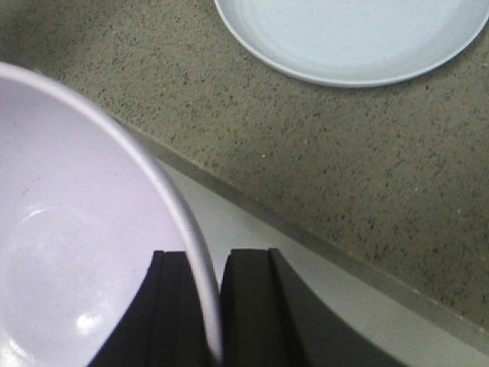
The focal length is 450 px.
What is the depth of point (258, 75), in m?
0.377
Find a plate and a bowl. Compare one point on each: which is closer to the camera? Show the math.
Plate: pixel (353, 8), depth ≈ 39.2 cm
Bowl: pixel (25, 251), depth ≈ 15.4 cm
Compare the depths: 15.4 < 39.2
Answer: bowl
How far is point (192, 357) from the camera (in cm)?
7.4
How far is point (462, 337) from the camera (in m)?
0.311
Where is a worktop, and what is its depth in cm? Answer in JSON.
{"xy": [362, 160], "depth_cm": 33.6}
